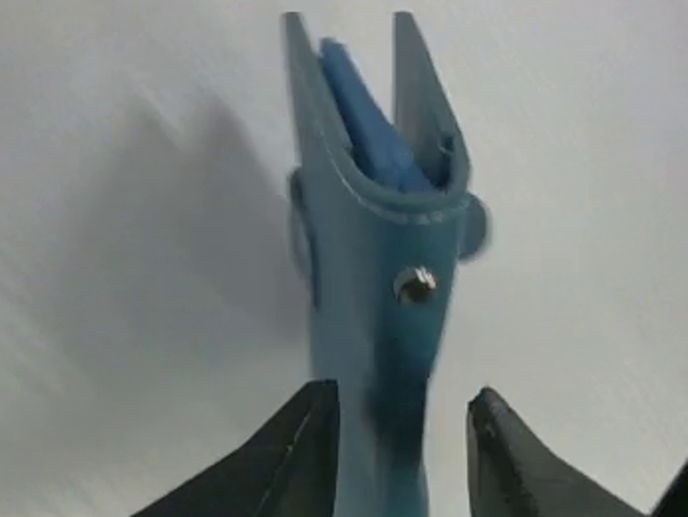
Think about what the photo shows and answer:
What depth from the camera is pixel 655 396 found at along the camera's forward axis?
0.299 metres

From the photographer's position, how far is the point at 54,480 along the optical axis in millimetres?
199

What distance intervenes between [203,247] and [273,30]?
0.065m

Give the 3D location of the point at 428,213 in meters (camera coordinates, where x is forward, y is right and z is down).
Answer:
(0.107, 0.012, -0.006)

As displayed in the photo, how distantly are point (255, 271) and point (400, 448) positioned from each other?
9.9cm

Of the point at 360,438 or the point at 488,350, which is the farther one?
the point at 488,350

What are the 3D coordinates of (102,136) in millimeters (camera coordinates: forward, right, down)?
(206, -62, -31)

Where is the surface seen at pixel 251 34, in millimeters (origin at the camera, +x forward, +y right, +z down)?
(224, -26, -62)

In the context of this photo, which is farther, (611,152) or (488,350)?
(611,152)

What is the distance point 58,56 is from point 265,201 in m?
0.064

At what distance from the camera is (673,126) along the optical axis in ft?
0.992

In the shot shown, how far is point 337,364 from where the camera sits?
156mm

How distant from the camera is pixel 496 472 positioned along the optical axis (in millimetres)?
100

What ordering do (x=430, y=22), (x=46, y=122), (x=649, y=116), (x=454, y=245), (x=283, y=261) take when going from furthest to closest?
(x=649, y=116) > (x=430, y=22) > (x=283, y=261) > (x=46, y=122) > (x=454, y=245)

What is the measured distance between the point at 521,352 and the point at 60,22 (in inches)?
6.87

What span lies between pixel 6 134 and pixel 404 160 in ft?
0.390

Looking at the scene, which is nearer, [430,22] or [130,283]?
[130,283]

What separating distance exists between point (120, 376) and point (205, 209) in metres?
0.050

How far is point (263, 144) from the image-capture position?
8.86 inches

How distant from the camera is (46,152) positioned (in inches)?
7.86

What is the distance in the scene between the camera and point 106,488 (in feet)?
0.672

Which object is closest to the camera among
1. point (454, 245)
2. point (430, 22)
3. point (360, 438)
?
point (454, 245)

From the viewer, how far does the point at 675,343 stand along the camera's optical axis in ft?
0.998
